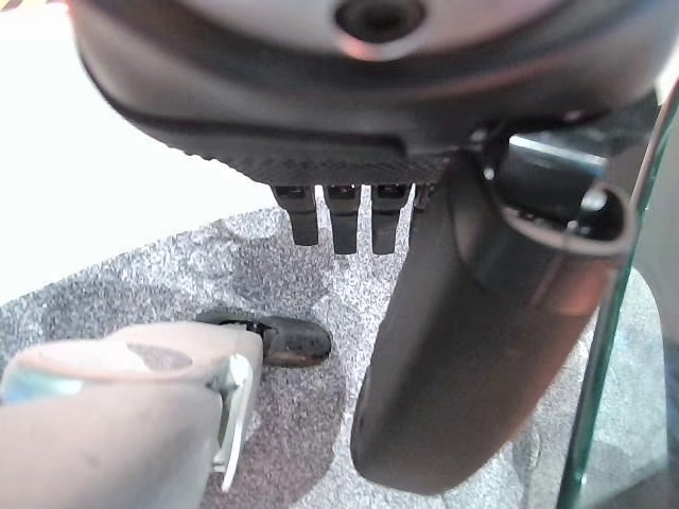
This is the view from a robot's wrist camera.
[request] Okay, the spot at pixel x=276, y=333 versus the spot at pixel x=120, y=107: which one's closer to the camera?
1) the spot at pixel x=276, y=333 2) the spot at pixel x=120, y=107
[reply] 2
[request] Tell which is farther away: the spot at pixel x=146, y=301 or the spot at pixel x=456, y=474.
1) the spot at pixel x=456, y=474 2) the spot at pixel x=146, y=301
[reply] 2
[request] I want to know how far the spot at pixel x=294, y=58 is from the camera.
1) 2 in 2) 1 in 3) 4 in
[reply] 1
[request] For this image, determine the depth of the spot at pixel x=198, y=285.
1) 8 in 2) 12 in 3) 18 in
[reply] 3
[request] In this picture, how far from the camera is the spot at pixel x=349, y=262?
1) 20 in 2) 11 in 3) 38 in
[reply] 1
